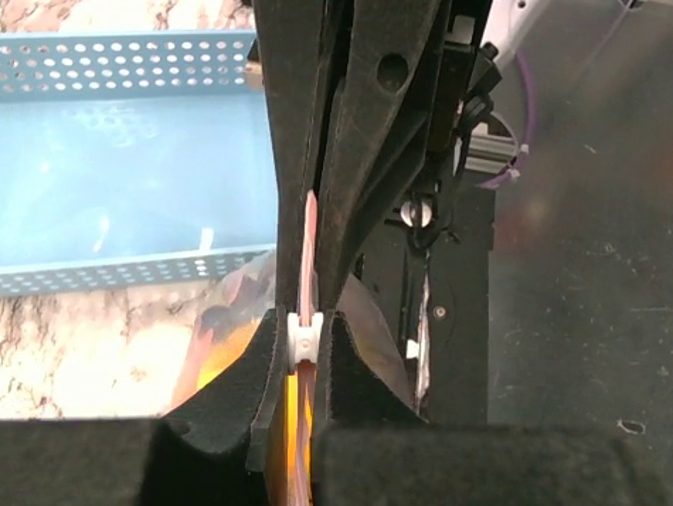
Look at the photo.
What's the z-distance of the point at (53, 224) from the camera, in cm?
Approximately 48.1 cm.
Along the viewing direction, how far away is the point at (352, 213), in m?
Depth: 0.157 m.
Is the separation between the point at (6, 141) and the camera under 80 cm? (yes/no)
yes
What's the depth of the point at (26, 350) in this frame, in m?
Around 0.445 m.
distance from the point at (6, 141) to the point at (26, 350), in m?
That's roughly 0.197 m.
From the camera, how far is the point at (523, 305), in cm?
Close to 52.0 cm.
